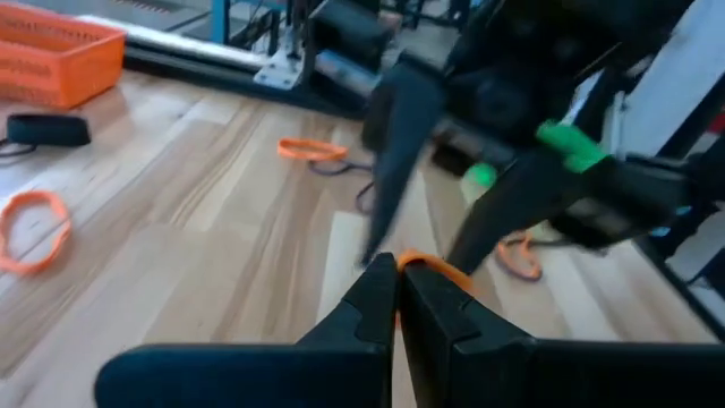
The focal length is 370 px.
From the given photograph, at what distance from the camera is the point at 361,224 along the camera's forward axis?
1.014 ft

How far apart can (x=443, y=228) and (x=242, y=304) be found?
0.606 ft

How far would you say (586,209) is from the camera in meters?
0.17

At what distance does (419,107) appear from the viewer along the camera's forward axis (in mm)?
155

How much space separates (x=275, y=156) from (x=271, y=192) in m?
0.06

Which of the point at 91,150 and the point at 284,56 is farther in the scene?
the point at 284,56

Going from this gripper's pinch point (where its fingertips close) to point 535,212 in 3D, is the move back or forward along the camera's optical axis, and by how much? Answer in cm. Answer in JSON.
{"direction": "forward", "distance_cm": 4.4}

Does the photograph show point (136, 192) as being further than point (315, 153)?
No

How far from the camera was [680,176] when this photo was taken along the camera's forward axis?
529 mm

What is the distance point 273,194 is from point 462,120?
194 millimetres

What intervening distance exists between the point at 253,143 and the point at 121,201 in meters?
0.14

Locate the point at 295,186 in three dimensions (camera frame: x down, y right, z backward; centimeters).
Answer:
(-1.9, -6.3, -33.3)

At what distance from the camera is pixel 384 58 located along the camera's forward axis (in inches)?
7.01

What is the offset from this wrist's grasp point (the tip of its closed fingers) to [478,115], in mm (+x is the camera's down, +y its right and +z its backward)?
(-61, 42, -58)

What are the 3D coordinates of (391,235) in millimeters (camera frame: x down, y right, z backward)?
(23, 22, -307)

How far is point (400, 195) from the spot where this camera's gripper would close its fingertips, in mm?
46

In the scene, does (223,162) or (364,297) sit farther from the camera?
(223,162)

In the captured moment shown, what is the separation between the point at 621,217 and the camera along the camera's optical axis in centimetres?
16.2

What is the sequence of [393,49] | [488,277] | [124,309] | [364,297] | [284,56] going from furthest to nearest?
1. [284,56]
2. [488,277]
3. [124,309]
4. [393,49]
5. [364,297]

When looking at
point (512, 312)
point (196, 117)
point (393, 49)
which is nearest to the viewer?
point (393, 49)

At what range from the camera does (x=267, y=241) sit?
0.27m

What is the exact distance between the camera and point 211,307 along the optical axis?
215 millimetres

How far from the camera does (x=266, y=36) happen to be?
2320 millimetres

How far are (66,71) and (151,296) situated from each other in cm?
26.1

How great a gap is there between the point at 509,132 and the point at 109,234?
0.831 ft

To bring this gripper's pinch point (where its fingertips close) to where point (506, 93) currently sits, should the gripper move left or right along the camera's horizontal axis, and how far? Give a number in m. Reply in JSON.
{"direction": "right", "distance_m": 0.053}

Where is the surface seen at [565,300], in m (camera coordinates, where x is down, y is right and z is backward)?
(0.074, 0.159, -0.288)
